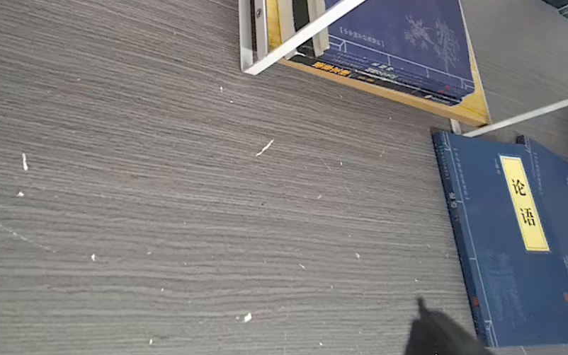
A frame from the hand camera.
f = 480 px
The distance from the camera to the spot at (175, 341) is 31 centimetres.
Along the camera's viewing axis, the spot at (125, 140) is 31 centimetres out.
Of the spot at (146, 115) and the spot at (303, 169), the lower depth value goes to the spot at (146, 115).
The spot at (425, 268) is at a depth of 49 centimetres.
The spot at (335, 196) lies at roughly 43 centimetres from the camera.
